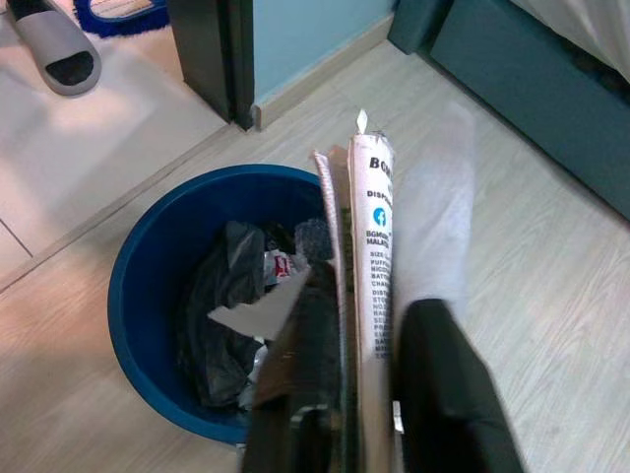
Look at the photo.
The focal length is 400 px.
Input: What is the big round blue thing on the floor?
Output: It is an open bin with some rubbish inside.
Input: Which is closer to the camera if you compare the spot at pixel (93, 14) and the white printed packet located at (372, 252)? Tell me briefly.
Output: The white printed packet located at (372, 252).
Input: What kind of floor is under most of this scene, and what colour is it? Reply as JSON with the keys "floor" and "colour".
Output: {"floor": "wood-look planks", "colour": "light beige-grey"}
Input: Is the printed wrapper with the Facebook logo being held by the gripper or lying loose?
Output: It is being held upright between the gripper's dark fingers.
